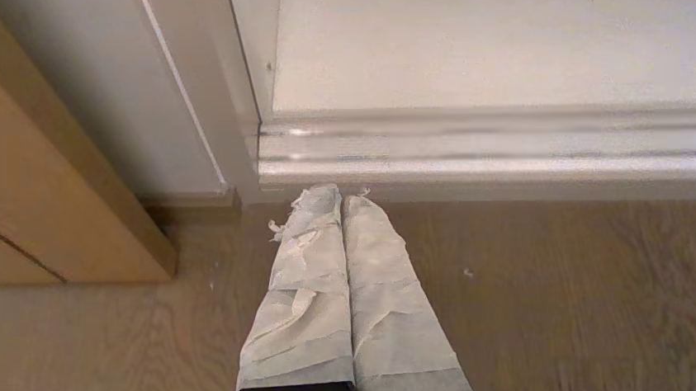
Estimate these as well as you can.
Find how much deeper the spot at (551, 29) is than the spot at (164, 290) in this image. About 0.160 meters.
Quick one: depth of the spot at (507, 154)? That's 0.771 meters.
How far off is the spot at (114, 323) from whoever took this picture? About 0.656 meters from the camera.
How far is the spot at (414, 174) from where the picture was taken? Its depth is about 0.754 meters.
